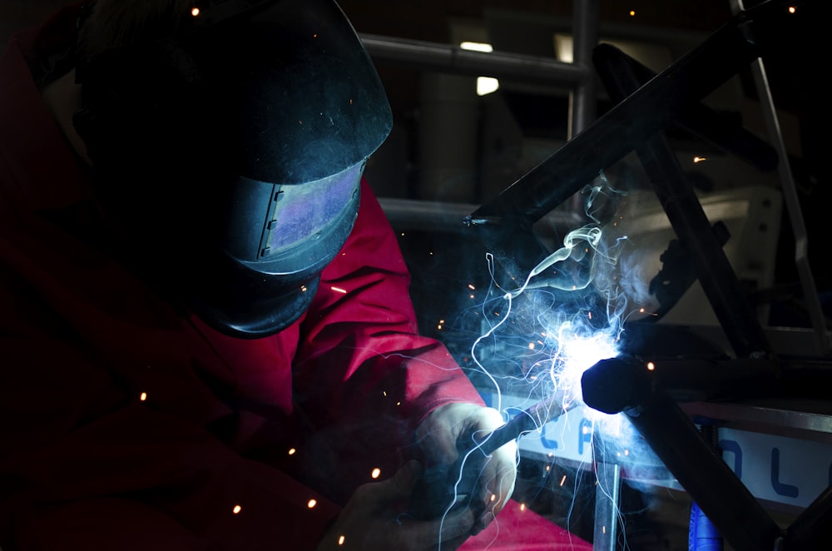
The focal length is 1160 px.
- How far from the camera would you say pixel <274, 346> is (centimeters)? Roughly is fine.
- 148 cm
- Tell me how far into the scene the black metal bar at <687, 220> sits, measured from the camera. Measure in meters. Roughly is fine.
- 1.38 m
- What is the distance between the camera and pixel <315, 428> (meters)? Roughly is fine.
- 1.56 m
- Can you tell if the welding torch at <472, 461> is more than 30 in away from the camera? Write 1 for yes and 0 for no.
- 1
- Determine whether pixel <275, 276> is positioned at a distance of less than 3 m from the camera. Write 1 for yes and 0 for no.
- 1
